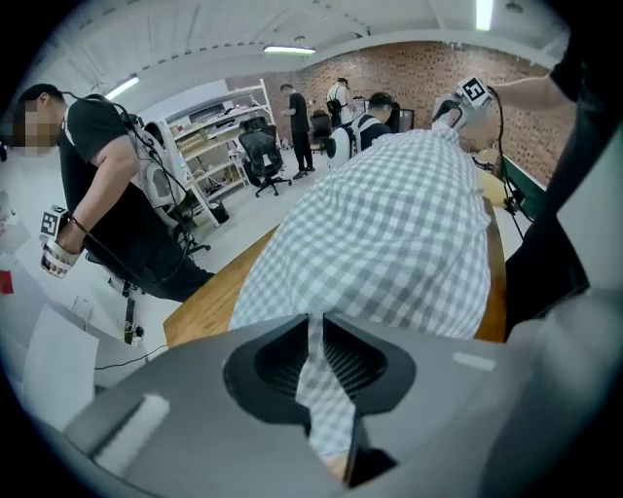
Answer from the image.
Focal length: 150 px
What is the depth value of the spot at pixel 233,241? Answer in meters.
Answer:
Roughly 1.619 meters.
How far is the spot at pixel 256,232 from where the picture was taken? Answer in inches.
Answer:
Roughly 65.3 inches from the viewpoint.
